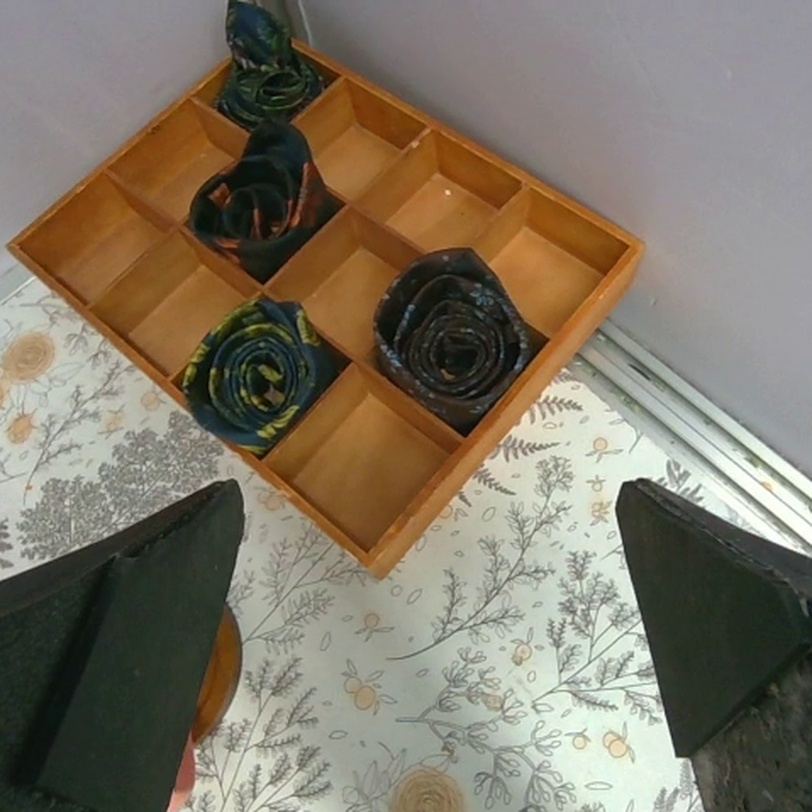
[request] What side-to-side motion aligns the claw with the cloth near (451, 334) in m?
[reply] 0.011 meters to the right
[request] Estimate how much forward motion is left before the fingertips draw level with the cloth near (451, 334). (Unit: m)
[reply] approx. 0.222 meters
